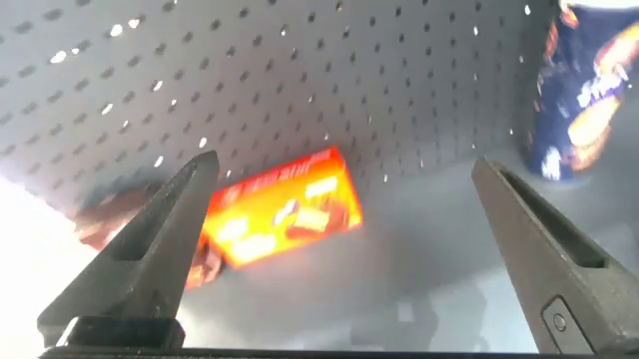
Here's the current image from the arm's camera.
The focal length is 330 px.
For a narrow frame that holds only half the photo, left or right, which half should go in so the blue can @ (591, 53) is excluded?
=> Left
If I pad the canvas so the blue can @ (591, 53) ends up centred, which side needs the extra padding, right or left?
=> Right
